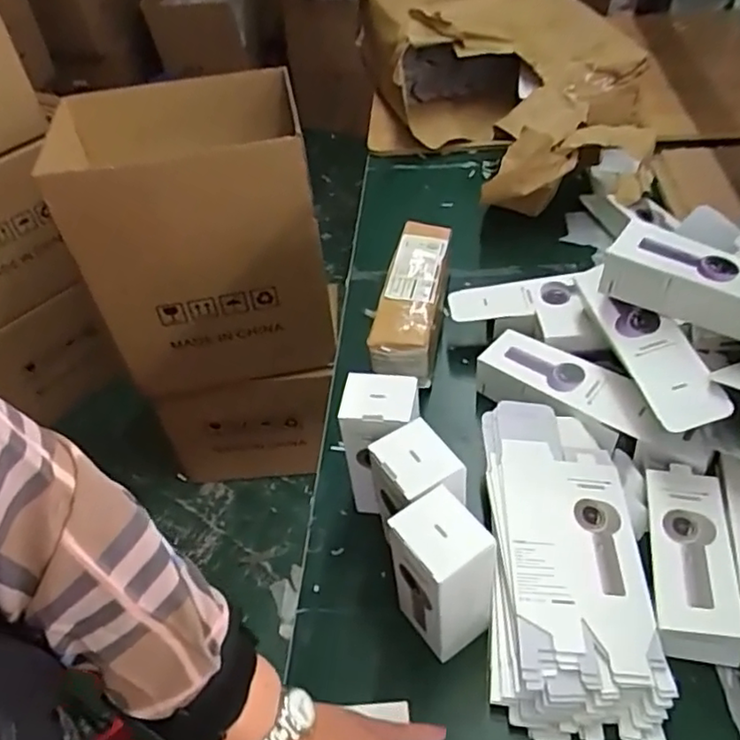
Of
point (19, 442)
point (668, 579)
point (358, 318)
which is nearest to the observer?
point (19, 442)

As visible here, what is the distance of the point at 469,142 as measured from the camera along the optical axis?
1218 millimetres

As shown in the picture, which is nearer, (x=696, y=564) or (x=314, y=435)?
(x=696, y=564)

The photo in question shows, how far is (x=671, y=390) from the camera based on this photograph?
2.076 ft

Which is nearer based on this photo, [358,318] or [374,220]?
[358,318]

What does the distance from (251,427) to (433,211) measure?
0.671 m

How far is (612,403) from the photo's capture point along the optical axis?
706mm

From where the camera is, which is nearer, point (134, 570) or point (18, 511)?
point (18, 511)

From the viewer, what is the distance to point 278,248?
1.149 m

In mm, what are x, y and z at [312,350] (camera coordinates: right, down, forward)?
(-116, -39, 1300)

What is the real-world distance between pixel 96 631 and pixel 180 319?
92.4cm

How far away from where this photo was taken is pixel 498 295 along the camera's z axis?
854 millimetres

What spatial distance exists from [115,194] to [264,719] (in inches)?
34.16

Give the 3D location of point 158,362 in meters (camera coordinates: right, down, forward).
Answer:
(-0.438, -0.016, 1.321)

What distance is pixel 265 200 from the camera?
108.7 cm

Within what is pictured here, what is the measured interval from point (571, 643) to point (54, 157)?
48.10 inches

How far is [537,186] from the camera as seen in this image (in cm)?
97.5

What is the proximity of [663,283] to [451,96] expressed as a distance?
2.975ft

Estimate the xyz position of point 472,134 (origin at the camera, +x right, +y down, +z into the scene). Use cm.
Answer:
(19.5, -44.8, 121.9)

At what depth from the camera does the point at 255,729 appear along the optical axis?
395mm

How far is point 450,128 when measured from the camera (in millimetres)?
1297

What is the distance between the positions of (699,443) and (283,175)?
733 mm

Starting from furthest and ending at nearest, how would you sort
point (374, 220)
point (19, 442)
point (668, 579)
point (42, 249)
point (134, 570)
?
1. point (42, 249)
2. point (374, 220)
3. point (668, 579)
4. point (134, 570)
5. point (19, 442)
